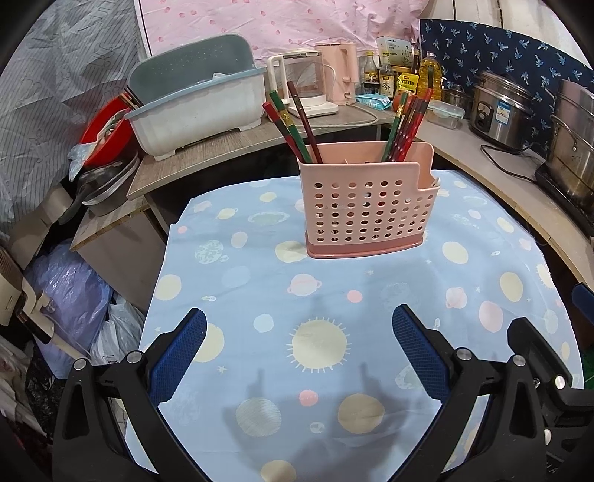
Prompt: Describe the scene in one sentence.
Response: A pink perforated holder with red and green sticks sits on a table with a light blue dotted cloth, with kitchen counters holding pots, bottles and tubs behind it and black gripper parts in the foreground.

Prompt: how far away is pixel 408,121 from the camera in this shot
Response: Maybe 233 mm.

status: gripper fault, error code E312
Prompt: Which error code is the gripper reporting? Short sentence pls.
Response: The gripper is reporting error code E312.

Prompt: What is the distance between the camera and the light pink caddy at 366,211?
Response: It's roughly 273 mm from the lens.

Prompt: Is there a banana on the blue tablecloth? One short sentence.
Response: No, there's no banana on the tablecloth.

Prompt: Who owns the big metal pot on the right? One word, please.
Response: Unknown

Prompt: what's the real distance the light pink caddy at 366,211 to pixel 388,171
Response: Best guess: 63 mm.

